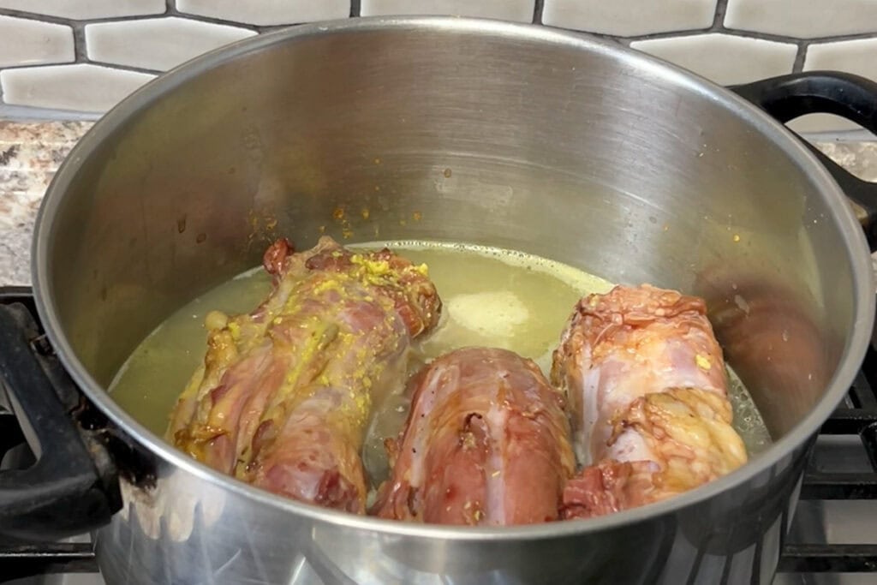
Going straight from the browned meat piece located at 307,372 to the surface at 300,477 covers 2.1 inches.
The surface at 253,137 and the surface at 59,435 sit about 7.1 inches from each other.
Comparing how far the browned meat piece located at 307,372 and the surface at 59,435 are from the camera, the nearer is the surface at 59,435.
